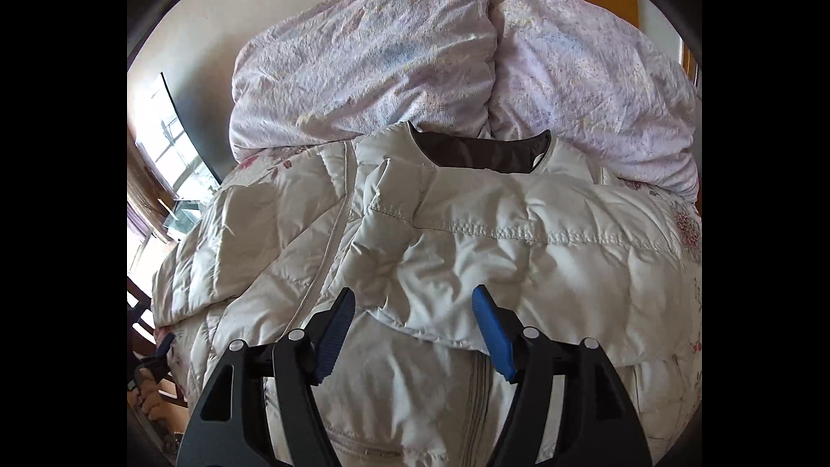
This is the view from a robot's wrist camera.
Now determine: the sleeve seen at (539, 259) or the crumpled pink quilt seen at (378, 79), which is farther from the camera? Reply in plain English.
The crumpled pink quilt is the more distant one.
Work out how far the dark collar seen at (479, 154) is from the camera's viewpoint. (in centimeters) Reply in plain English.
Close to 25.8cm.
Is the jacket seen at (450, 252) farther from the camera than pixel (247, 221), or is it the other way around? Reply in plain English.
I think pixel (247, 221).
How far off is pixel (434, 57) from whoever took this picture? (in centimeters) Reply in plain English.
About 23.4cm.
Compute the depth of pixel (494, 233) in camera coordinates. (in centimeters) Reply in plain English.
That's 16.3cm.
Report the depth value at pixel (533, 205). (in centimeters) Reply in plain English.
Pixel (533, 205) sits about 16.7cm away.
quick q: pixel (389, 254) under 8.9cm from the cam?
No.
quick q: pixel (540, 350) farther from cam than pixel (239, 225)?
No.
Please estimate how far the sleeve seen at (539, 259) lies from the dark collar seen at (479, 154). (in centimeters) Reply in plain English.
That's roughly 16.4cm.
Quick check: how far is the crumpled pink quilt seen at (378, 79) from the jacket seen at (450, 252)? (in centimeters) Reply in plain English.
Approximately 27.9cm.
